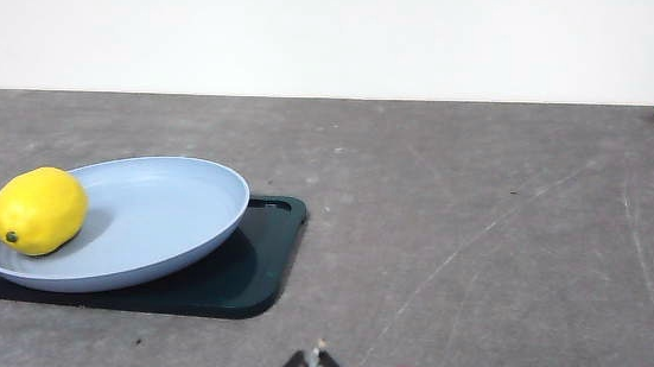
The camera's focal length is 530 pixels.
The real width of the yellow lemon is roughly 6.8 centimeters.
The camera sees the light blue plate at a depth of 43.7 centimeters.
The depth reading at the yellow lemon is 36.7 centimeters.
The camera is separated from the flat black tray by 38.2 centimeters.
